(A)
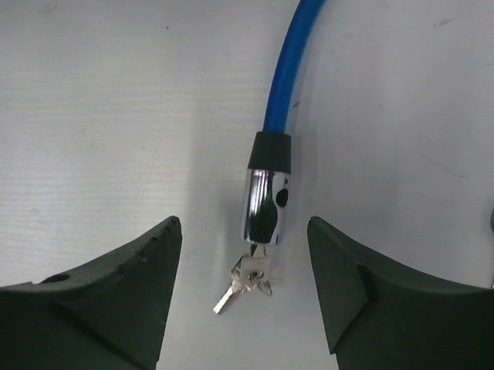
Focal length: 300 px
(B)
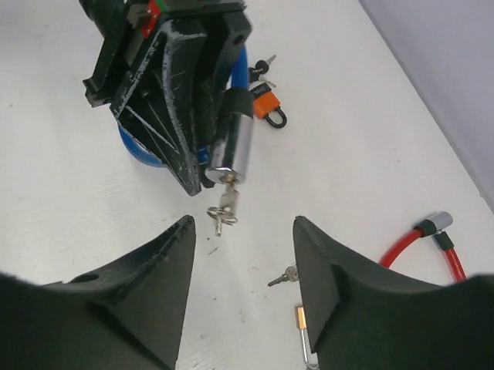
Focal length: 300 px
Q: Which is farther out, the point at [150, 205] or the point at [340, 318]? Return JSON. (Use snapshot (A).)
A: {"answer": "point at [150, 205]"}
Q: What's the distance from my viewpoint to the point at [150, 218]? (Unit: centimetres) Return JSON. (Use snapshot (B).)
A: {"answer_cm": 37.4}
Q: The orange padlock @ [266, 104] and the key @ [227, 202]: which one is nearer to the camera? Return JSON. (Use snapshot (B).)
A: {"answer": "key"}
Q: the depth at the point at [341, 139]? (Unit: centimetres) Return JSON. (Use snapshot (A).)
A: {"answer_cm": 17.4}
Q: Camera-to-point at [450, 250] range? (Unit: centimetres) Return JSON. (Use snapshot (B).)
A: {"answer_cm": 44.5}
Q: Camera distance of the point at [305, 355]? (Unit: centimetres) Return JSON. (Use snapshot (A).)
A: {"answer_cm": 18.3}
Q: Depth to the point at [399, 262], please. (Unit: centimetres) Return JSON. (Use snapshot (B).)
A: {"answer_cm": 43.3}
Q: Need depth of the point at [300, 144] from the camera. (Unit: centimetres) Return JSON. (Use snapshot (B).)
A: {"answer_cm": 46.3}
